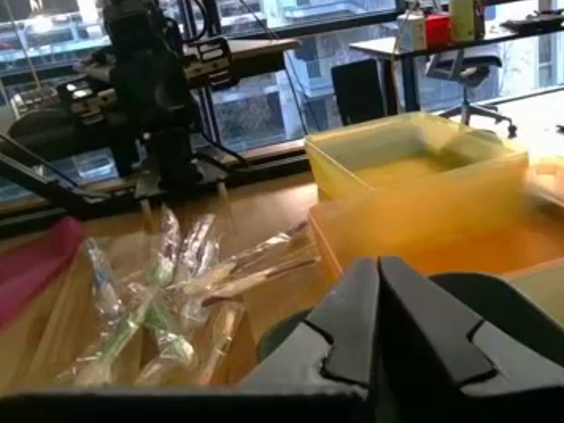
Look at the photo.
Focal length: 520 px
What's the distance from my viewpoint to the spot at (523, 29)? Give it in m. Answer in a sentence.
The distance between the camera and the spot at (523, 29) comes out to 2.46 m.
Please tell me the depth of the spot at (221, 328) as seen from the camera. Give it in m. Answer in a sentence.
Measured from the camera, the spot at (221, 328) is 0.41 m away.
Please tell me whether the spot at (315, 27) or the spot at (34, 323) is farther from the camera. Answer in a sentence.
Given the spot at (315, 27) and the spot at (34, 323), the farther one from the lens is the spot at (315, 27).
